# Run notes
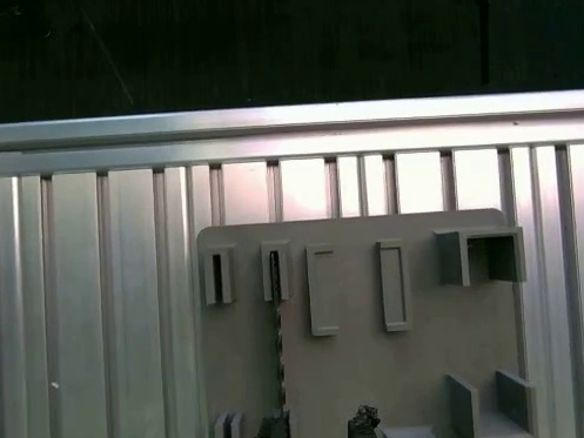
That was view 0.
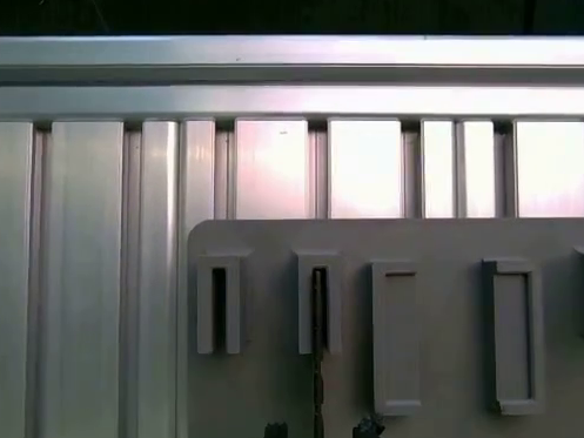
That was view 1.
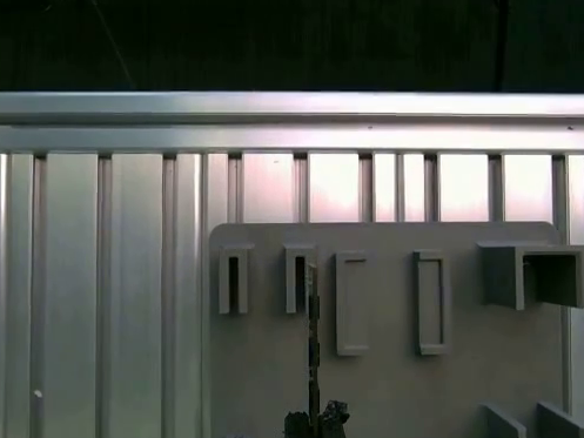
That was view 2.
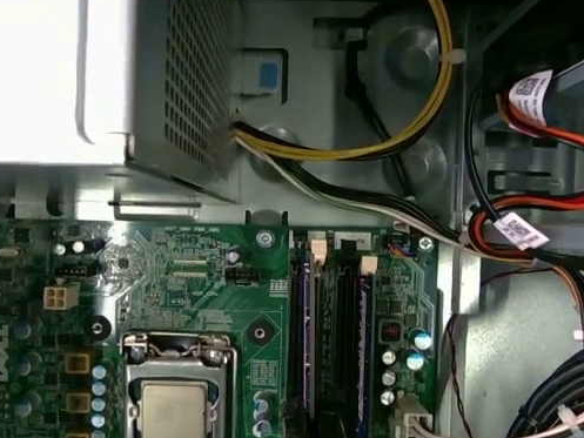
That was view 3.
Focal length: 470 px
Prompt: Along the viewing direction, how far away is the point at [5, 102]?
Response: 0.070 metres

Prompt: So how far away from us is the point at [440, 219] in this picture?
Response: 0.219 metres

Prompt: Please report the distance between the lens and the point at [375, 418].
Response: 0.200 metres

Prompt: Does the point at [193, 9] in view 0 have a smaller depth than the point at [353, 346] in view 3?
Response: No

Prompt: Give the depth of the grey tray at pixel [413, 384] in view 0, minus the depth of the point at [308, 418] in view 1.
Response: 0.121 metres

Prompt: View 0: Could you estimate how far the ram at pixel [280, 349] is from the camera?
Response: 0.298 metres

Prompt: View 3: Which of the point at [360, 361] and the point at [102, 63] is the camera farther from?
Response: The point at [360, 361]

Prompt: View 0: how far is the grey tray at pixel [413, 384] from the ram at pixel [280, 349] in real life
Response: 0.091 metres

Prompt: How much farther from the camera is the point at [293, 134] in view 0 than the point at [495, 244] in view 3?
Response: 0.129 metres

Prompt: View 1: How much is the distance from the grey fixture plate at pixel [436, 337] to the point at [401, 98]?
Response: 0.101 metres

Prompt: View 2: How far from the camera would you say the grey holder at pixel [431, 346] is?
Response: 0.261 metres

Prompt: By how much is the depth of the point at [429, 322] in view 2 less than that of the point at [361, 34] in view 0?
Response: 0.893 metres

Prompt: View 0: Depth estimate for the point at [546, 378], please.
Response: 0.311 metres

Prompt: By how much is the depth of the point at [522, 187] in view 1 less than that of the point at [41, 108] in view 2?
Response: 0.079 metres

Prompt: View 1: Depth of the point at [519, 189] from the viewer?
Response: 0.199 metres

